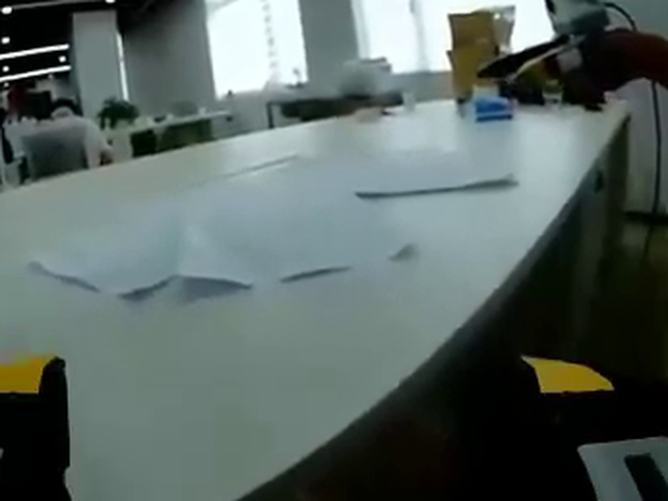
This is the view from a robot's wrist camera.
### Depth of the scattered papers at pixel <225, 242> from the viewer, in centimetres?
Approximately 40.7 centimetres

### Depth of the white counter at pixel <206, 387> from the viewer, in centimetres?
Approximately 20.5 centimetres

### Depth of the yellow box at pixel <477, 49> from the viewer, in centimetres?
Approximately 159.1 centimetres

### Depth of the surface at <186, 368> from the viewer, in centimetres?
Approximately 22.0 centimetres

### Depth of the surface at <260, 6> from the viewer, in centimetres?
Approximately 365.9 centimetres

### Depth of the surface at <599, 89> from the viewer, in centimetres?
Approximately 37.1 centimetres

